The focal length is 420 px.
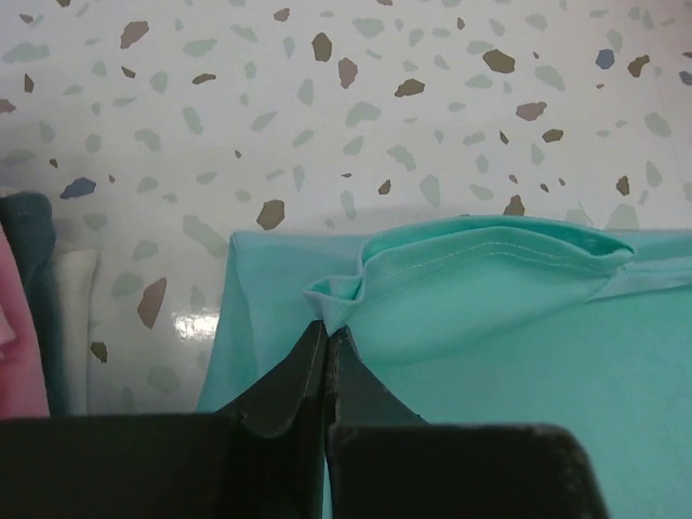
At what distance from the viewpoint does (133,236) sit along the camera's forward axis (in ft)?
0.763

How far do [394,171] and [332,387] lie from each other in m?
0.179

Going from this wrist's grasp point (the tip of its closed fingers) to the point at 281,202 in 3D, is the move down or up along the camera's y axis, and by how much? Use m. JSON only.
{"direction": "up", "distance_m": 0.059}

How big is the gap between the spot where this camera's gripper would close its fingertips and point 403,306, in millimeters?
67

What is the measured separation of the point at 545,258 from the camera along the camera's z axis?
0.225 meters

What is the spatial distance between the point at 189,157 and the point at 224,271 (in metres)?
0.071

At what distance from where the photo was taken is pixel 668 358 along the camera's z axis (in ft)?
0.747

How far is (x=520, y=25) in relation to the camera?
0.271m

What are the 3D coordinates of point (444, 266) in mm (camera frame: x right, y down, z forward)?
(46, 2, 214)

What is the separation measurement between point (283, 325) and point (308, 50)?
0.556 ft

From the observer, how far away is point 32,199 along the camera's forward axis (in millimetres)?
192

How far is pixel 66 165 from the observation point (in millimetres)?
238

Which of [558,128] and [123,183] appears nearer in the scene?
[123,183]

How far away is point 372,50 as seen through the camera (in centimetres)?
26.2

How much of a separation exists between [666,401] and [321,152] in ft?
0.763

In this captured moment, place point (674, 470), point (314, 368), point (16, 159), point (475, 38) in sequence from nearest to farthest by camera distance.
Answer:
point (314, 368)
point (674, 470)
point (16, 159)
point (475, 38)

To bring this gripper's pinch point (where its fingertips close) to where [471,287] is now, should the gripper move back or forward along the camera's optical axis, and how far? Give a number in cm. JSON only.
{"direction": "forward", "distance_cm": 6.8}

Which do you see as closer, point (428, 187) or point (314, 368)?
point (314, 368)

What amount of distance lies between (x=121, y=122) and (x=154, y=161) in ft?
0.105

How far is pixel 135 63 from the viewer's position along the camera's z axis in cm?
25.3

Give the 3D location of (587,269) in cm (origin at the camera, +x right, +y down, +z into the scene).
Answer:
(12.8, 0.4, 22.8)

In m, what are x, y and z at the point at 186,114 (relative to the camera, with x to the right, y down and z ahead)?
(-0.099, -0.088, 0.248)

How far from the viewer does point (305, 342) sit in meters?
0.121

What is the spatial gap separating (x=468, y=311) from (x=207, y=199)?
6.14 inches

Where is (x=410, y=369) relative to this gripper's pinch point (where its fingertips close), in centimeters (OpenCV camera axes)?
(3.7, 3.0, 6.6)

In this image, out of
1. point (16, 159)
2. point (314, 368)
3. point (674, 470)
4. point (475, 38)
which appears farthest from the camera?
point (475, 38)

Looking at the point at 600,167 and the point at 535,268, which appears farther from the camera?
the point at 600,167
